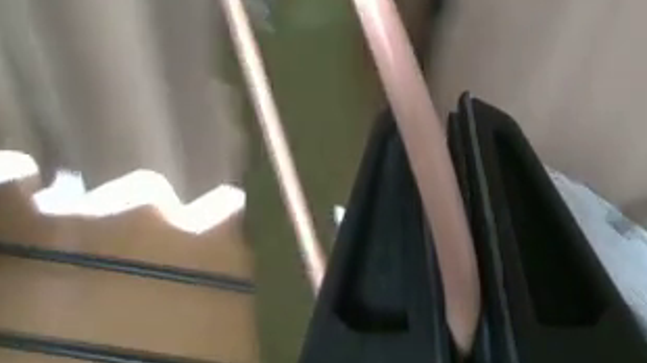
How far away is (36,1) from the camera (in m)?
0.978

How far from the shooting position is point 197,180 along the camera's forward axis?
1.300m

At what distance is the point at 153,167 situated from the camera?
1.286 metres

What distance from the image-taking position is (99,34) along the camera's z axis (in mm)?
1047

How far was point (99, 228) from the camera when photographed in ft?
4.046

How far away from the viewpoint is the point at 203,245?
1223 mm

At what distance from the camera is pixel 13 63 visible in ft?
3.653
